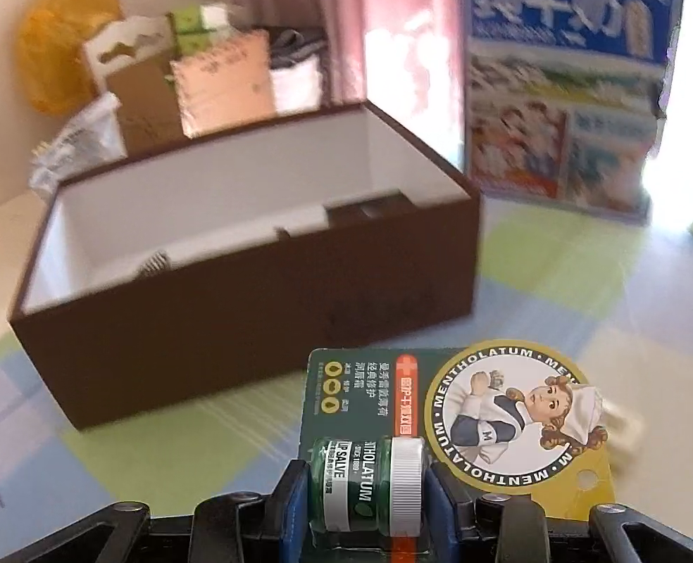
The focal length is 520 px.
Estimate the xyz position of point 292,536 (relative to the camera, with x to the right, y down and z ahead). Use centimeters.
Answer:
(-1.0, 4.6, 8.8)

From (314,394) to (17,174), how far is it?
1787 mm

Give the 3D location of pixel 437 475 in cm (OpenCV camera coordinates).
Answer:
(2.1, 4.5, 11.4)

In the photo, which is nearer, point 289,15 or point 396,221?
point 396,221

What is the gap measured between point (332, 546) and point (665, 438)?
0.296m

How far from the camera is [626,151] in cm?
48.8

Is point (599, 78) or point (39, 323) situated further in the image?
point (599, 78)

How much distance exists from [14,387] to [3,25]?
4.940ft

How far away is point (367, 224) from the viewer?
0.346 m

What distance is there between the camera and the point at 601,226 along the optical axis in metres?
0.528

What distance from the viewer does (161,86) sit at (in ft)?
3.799

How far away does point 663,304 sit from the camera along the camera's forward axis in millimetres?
420

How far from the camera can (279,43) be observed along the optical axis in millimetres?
1489

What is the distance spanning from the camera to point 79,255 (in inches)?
19.54

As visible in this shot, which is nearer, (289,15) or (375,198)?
(375,198)

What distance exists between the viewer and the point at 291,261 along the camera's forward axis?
0.344 metres

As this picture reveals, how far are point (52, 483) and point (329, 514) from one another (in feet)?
0.996
